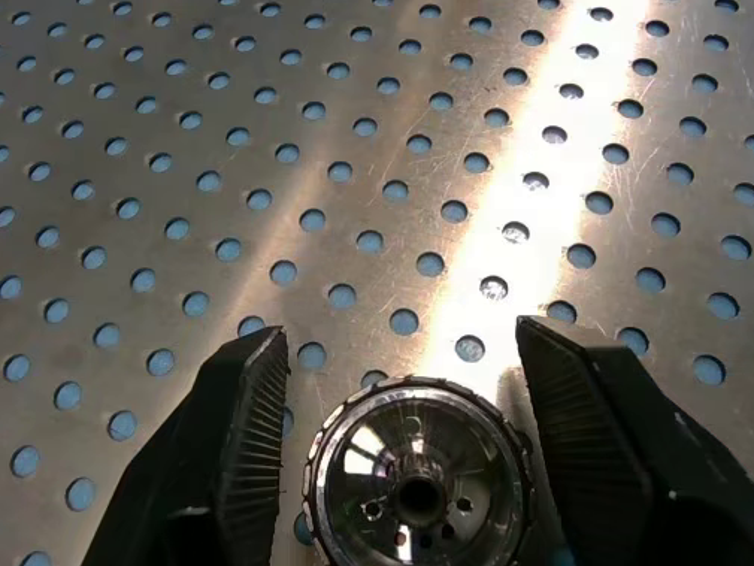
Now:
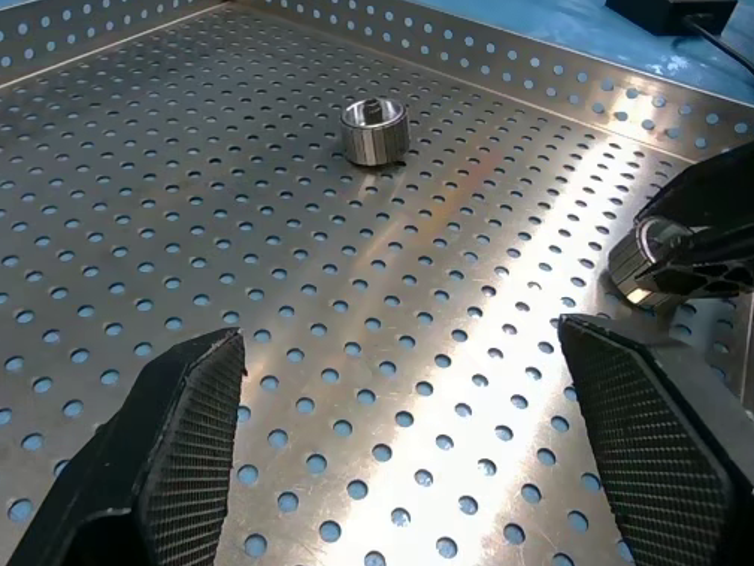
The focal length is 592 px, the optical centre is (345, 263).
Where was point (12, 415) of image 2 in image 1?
[70, 309]
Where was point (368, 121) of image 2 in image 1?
out of view
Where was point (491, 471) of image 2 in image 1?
[748, 254]
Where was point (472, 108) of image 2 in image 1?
out of view
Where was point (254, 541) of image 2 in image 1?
hidden
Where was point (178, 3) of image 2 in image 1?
out of view
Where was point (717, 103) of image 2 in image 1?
out of view
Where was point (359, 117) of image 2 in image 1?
out of view
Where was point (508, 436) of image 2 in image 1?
out of view
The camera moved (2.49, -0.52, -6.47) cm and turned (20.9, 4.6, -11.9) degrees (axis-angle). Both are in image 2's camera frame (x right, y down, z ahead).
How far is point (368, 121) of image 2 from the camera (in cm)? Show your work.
Match in image 1: out of view, so can't triangulate
Depth by eye ≈ 30.2 cm
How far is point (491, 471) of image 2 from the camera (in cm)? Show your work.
Match in image 1: (748, 254)
Lens distortion: small
Without the rotation = (748, 254) rotated by (-20.9, -4.6, 11.9) degrees = (684, 557)
Shift in x = 684 − 491 = 193 px
Pixels from centre = 684 − 345 = 339 px
Depth = (focal length × move right − pixels from centre × move ahead) ÷ shift = (592 × 2.49 − 339 × (-6.47)) ÷ 193 = (1474.08 − (-2193.33)) ÷ 193 = 3667.41 ÷ 193 = 19.0 cm
